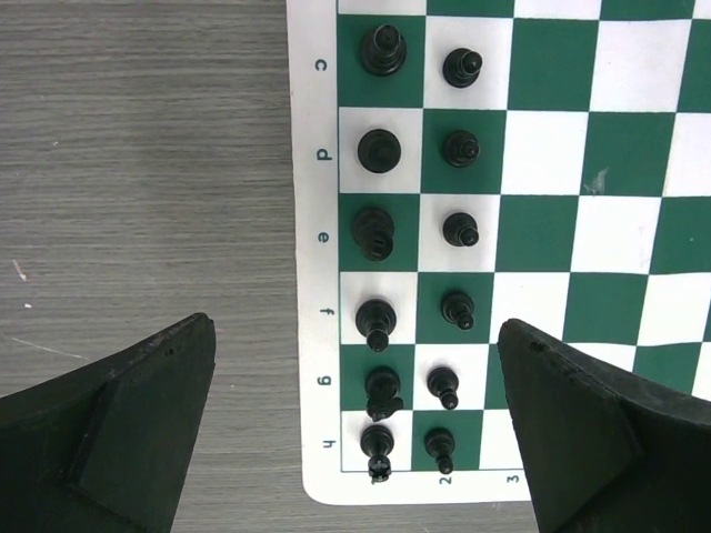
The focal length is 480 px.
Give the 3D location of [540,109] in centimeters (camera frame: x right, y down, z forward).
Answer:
(8.1, -6.9, 20.9)

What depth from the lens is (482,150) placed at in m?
0.213

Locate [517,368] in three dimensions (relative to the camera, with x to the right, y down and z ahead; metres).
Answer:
(0.044, 0.028, 0.129)

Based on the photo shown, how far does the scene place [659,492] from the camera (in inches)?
2.62

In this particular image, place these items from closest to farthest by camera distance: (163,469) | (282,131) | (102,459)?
(102,459) < (163,469) < (282,131)

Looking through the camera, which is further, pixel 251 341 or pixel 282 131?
pixel 251 341

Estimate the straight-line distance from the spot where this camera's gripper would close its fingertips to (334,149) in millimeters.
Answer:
96

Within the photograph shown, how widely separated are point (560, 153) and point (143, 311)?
208mm

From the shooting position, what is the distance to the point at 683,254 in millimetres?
227

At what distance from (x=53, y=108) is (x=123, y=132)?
3.1 centimetres

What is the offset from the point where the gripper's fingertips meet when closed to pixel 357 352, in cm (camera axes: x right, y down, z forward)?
(0.1, 2.4, 8.9)

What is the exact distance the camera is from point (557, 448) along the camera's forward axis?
102 millimetres

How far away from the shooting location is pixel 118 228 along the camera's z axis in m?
0.222

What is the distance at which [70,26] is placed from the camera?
199 millimetres

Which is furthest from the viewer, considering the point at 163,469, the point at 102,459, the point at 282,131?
the point at 282,131

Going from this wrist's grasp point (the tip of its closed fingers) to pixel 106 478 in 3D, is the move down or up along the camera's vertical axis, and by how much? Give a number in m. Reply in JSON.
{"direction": "down", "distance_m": 0.020}

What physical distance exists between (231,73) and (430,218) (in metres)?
0.107

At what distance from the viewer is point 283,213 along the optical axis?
0.221m

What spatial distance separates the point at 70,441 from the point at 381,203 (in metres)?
0.163

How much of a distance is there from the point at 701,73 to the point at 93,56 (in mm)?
261

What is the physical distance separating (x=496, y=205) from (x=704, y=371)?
0.145 metres

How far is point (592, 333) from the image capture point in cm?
23.7

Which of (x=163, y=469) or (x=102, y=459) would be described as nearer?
(x=102, y=459)

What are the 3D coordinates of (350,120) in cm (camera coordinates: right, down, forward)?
(-0.2, -6.4, 21.0)

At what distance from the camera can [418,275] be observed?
22.8cm

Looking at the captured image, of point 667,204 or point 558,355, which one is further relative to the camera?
point 667,204

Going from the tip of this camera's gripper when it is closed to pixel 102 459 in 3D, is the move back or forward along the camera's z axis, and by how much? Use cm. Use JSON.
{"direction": "back", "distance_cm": 6.3}
